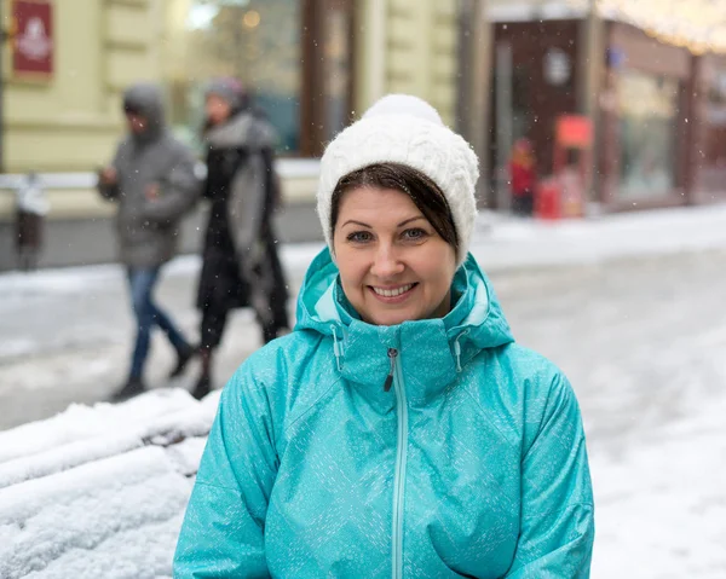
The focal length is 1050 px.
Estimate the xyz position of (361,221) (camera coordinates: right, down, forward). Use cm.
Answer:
(0, -11, 178)

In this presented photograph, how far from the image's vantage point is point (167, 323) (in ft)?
22.0

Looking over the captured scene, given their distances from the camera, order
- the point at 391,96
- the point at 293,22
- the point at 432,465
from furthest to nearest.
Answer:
the point at 293,22 > the point at 391,96 > the point at 432,465

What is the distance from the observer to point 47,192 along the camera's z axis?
1136 cm

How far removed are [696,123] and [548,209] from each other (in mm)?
17226

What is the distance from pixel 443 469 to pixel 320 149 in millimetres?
1128

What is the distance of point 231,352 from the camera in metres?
5.90

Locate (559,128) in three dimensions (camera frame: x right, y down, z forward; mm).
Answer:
(4021, -3291, 21500)

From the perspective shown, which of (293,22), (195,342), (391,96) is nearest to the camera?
(391,96)

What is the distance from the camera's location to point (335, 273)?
6.82 feet

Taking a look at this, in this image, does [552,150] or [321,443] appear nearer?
[321,443]

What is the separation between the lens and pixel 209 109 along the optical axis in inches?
241

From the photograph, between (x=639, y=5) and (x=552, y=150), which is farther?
(x=552, y=150)

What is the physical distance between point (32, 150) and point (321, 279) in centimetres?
1022

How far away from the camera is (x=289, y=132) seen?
12.8m

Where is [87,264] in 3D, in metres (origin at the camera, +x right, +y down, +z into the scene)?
(-2.21, -0.20, 8.44)

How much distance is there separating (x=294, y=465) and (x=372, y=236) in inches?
16.3

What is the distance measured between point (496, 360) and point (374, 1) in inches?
464

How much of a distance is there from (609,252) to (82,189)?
8.44m

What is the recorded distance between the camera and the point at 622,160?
2309cm

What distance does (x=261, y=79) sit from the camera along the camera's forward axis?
46.8 feet

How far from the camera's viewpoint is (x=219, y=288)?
4578 millimetres

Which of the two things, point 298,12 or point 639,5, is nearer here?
point 639,5
